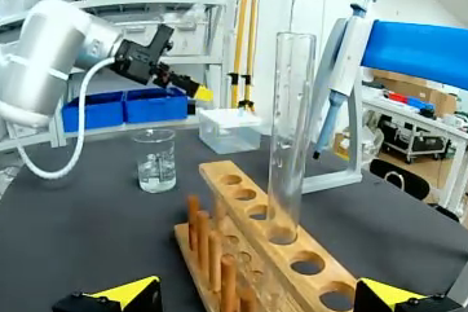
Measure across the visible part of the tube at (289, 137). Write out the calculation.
Real size ≈ 2.0 cm
Endpoints: (272, 137), (309, 139)
Size in the image = √((309 - 272)² + (139 - 137)²) = 37 px
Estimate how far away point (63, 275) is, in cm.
21.8
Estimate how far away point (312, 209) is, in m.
0.381
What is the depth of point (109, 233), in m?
0.291
